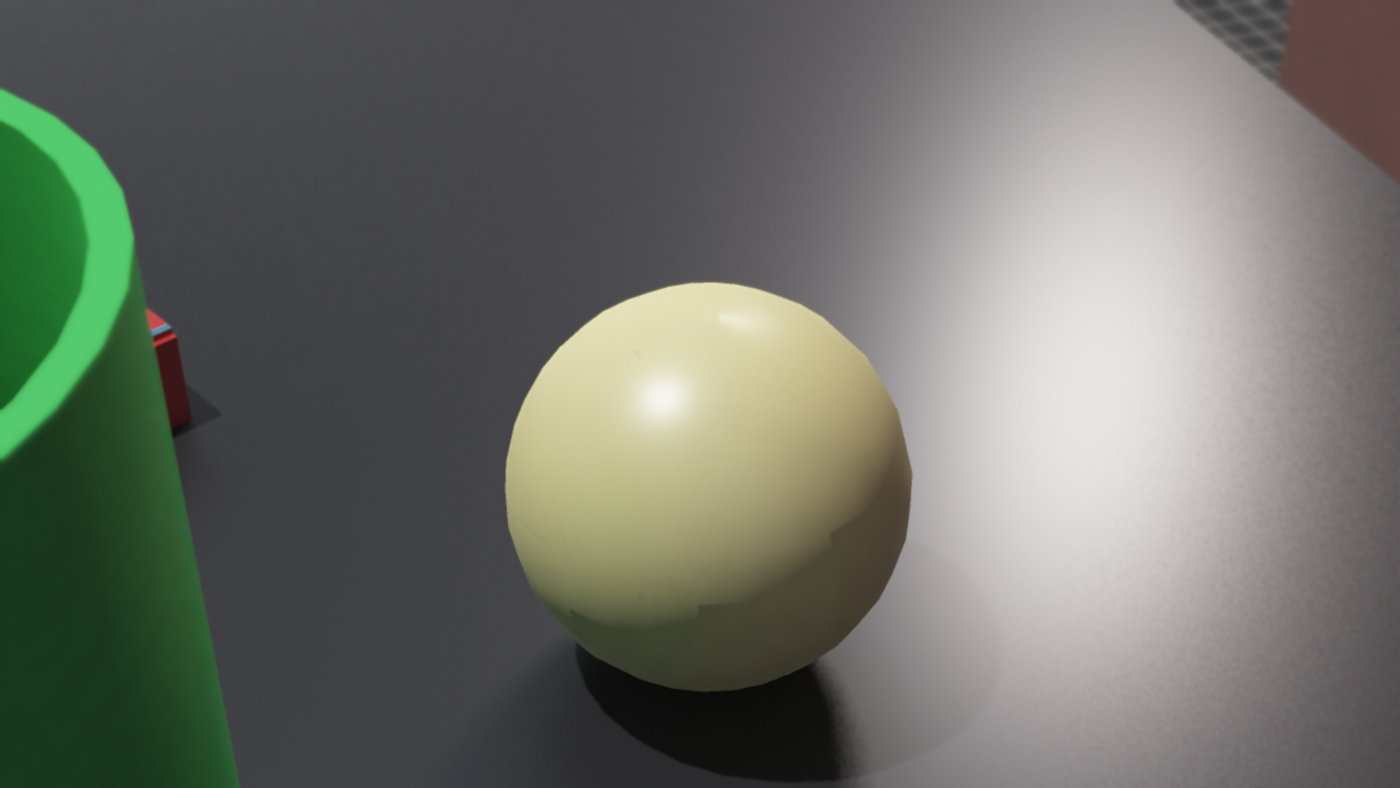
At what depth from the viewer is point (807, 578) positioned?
21.8cm

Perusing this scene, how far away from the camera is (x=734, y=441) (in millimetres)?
215

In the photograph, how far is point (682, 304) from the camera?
0.23 m

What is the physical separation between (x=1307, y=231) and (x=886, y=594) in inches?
4.45

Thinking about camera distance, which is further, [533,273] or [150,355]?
[533,273]

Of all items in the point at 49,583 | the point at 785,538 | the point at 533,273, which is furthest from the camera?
the point at 533,273

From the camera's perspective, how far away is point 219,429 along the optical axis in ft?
0.94

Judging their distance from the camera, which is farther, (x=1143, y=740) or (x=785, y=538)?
(x=1143, y=740)

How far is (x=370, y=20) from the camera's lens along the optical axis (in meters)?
0.39

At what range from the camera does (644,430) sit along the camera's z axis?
0.22 metres

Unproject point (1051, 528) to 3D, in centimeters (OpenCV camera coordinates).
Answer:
(4.5, 1.7, 26.7)

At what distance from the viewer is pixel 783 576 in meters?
0.22

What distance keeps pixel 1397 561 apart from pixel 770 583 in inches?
3.63

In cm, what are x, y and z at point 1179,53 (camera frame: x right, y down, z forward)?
(8.8, -6.2, 37.8)

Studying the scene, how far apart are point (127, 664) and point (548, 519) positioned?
81mm

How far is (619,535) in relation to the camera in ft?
0.71

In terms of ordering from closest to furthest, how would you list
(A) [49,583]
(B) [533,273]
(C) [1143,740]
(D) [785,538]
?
1. (A) [49,583]
2. (D) [785,538]
3. (C) [1143,740]
4. (B) [533,273]

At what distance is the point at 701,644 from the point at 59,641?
0.10m

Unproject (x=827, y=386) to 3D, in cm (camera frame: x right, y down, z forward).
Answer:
(1.4, -0.1, 22.1)

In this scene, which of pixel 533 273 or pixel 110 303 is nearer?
pixel 110 303

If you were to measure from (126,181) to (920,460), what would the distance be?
0.15 metres

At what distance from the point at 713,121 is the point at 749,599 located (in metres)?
0.16

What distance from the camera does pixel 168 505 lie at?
15.1cm
